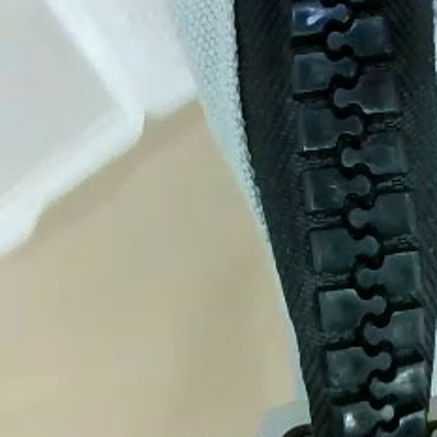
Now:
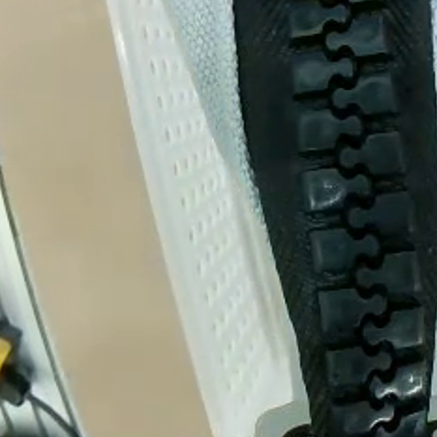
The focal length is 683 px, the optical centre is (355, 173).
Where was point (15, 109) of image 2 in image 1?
out of view
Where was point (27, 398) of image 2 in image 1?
out of view
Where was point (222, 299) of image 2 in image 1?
out of view
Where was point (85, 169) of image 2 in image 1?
out of view
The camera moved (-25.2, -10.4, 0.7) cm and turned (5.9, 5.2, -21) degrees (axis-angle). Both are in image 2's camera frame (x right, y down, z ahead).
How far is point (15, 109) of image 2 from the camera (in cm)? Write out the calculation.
Match in image 1: out of view, so can't triangulate
Depth by eye: about 29.2 cm
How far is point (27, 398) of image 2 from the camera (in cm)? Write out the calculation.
Match in image 1: out of view, so can't triangulate
Depth by eye: about 45.0 cm
